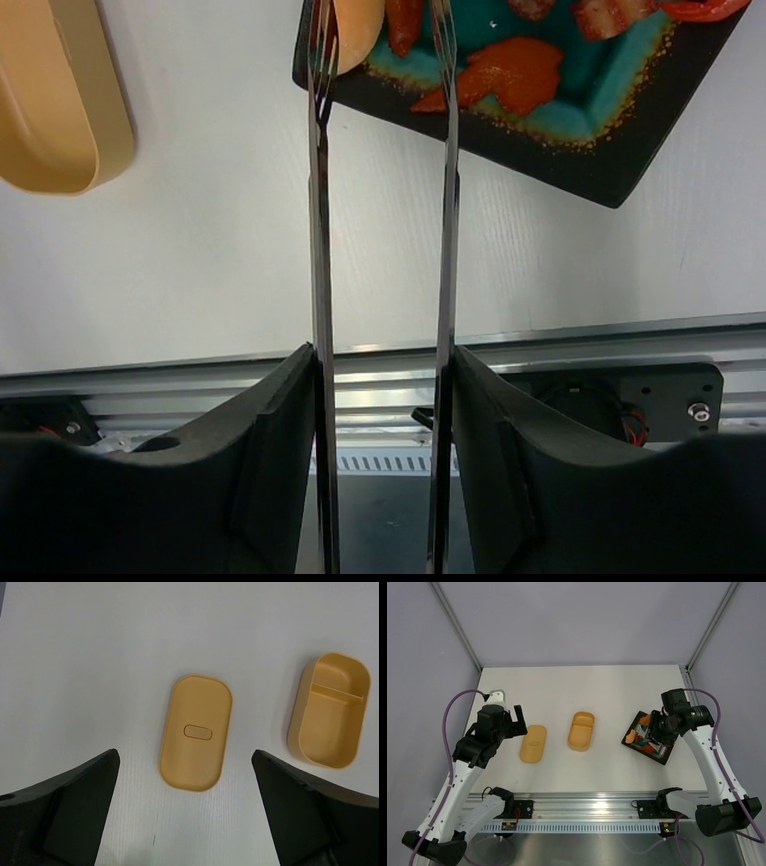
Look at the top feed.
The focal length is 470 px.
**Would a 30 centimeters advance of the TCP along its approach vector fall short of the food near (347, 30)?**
No

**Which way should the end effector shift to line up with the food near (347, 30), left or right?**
Left

